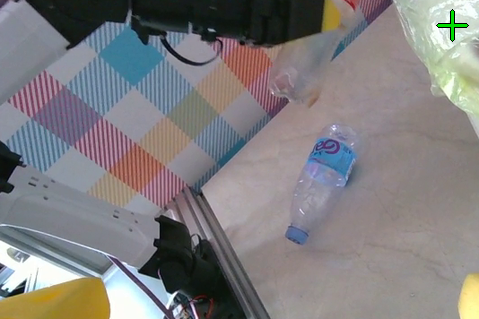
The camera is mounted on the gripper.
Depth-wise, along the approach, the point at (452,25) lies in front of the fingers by 13.9 cm.
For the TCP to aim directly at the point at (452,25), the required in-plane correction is 9.4 cm to the right and 5.5 cm up.
